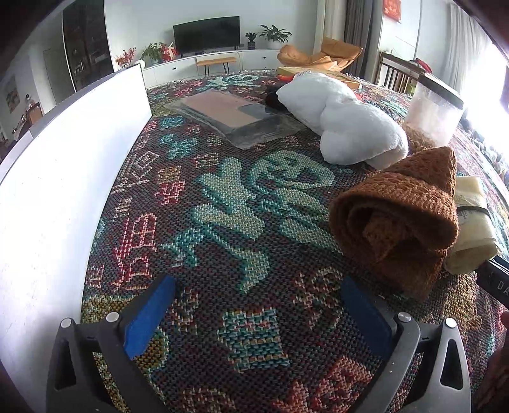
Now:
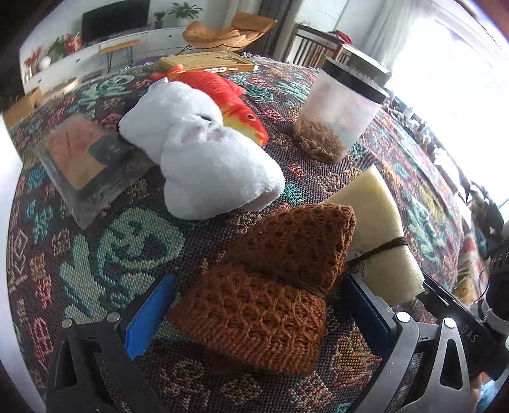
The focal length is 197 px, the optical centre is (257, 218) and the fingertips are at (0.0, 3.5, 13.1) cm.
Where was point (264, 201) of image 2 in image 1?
[393, 157]
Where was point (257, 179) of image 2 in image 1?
[396, 131]
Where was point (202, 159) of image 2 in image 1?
[361, 111]
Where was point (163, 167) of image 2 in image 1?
[326, 117]
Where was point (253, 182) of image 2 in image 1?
[394, 132]
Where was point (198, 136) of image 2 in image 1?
[353, 101]
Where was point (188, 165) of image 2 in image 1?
[350, 113]
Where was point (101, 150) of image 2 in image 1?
[252, 110]
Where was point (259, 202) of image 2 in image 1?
[391, 156]
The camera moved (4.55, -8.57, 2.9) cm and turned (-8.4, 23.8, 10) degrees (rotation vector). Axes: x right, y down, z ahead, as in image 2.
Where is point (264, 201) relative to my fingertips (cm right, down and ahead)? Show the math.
Match in image 1: (393, 157)
Lens distortion: too large to triangulate
Depth ≈ 14.8 cm
Right of the camera = (x - centre x) · depth / focal length = (264 - 257) · 14.8 / 197 = 0.5 cm
Down from the camera = (y - centre y) · depth / focal length = (201 - 218) · 14.8 / 197 = -1.3 cm
Offset = (right, down, depth) - fingertips = (0.5, -1.3, 14.8) - (0.0, 3.5, 13.1) = (0.5, -4.8, 1.7) cm
Between the fingers? no
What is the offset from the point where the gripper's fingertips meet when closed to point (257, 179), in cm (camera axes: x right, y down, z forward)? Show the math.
Match in image 1: (396, 131)
Lens distortion: too large to triangulate
Depth ≈ 11.7 cm
Right of the camera = (x - centre x) · depth / focal length = (257 - 257) · 11.7 / 197 = 0.0 cm
Down from the camera = (y - centre y) · depth / focal length = (179 - 218) · 11.7 / 197 = -2.3 cm
Offset = (right, down, depth) - fingertips = (0.0, -2.3, 11.7) - (0.0, 3.5, 13.1) = (0.0, -5.8, -1.4) cm
Between the fingers? no
